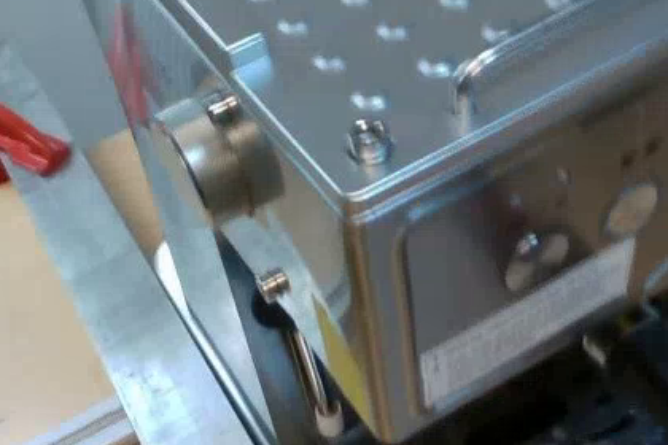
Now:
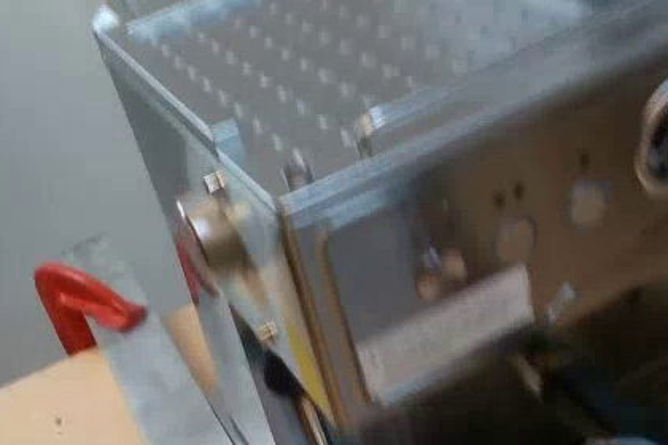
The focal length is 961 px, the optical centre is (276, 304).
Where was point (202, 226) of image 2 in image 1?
[197, 155]
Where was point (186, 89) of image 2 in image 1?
out of view
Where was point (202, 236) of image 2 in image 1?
[197, 167]
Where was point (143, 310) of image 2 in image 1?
[67, 149]
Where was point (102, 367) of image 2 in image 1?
[20, 212]
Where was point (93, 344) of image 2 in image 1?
[6, 180]
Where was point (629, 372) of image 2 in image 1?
hidden
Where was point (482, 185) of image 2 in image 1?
[613, 145]
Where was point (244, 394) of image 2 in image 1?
[211, 298]
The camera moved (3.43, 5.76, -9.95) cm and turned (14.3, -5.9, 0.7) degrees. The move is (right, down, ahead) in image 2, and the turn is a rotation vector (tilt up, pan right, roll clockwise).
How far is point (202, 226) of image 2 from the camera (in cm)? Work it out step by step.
In image 1: (197, 155)
Lens distortion: small
With the camera's turn undone = (197, 155) rotated by (-14.3, 5.9, -0.7) degrees = (297, 397)
Disparity in y = 397 - 226 = 171 px
Pixels from centre = 397 - 304 = 93 px
Depth = (focal length × move down - pixels from centre × move ahead) / disparity = (961 × 5.76 - 93 × (-9.95)) / 171 = (5535.36 - (-925.35)) / 171 = 6460.71 / 171 = 37.8 cm
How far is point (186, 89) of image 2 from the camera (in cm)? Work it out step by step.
In image 1: out of view, so can't triangulate
Depth ≈ 38.2 cm
